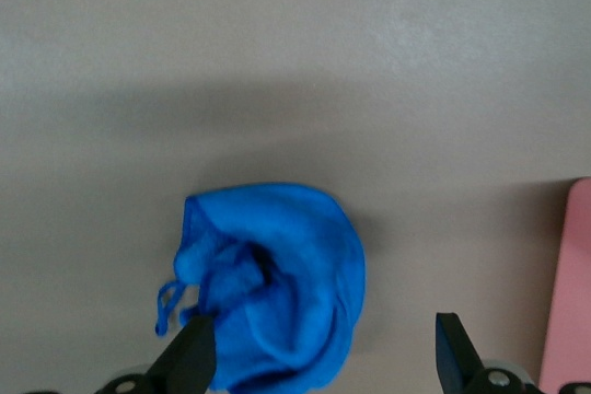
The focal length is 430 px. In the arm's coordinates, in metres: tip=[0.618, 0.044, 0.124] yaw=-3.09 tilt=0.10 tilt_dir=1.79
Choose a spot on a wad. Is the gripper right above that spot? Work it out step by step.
Wad: pixel (322, 350)
Where the gripper would land: (331, 230)
Gap right in the picture ~ -0.007 m
Gap up in the picture ~ -0.069 m
Picture right, in the arm's axes = (cos(yaw), sin(yaw)) = (cos(-3.09), sin(-3.09)) = (-0.999, -0.052)
Picture up, in the arm's axes = (-sin(yaw), cos(yaw)) = (0.052, -0.999)
Move = gap right * picture right + gap up * picture up = -0.007 * (-0.999, -0.052) + (-0.069) * (0.052, -0.999) = (0.003, 0.069) m
Target = tip + move = (0.618, 0.044) + (0.003, 0.069) = (0.621, 0.113) m
Distance to move = sqrt(0.003**2 + 0.069**2) = 0.069 m
Lined up (within 0.02 m)? 0.069 >= 0.02, so no
